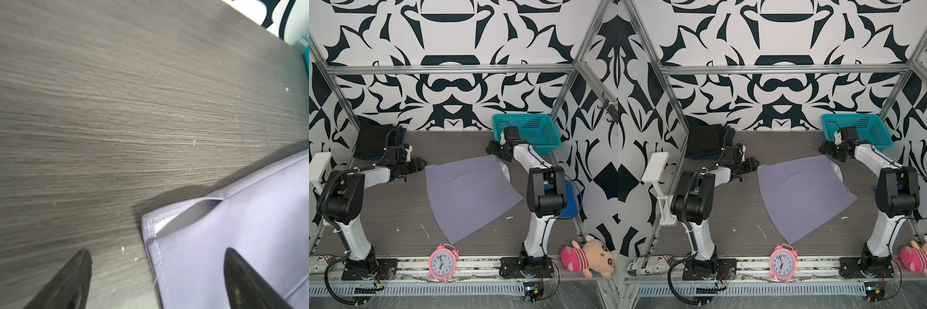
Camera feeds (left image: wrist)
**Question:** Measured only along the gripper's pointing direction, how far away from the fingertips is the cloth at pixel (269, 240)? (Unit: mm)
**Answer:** Around 69 millimetres to go.

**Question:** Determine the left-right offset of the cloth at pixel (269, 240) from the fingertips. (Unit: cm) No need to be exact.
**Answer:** I'd say 12 centimetres right.

